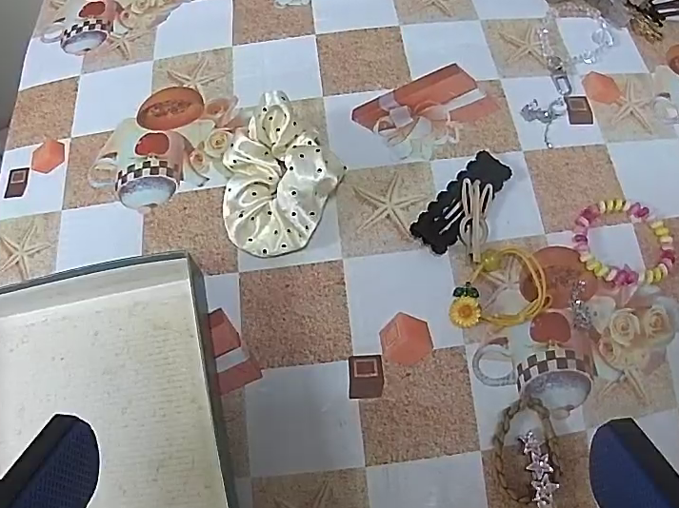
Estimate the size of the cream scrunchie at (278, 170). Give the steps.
Actual size ≈ 8.6 cm
Edge pixels: (240, 248), (300, 128)
Size in the image = sqrt((300 - 240)^2 + (248 - 128)^2) = 134 px
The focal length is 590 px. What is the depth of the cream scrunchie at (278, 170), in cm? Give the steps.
Depth = focal length * actual size / size in the image = 590 * 8.6 / 134 = 37.9 cm
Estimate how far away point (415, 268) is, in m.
0.363
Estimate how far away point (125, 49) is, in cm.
45.0
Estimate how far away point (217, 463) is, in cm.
32.0
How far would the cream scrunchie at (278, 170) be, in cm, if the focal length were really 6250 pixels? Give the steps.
Depth = focal length * actual size / size in the image = 6250 * 8.6 / 134 = 401.1 cm
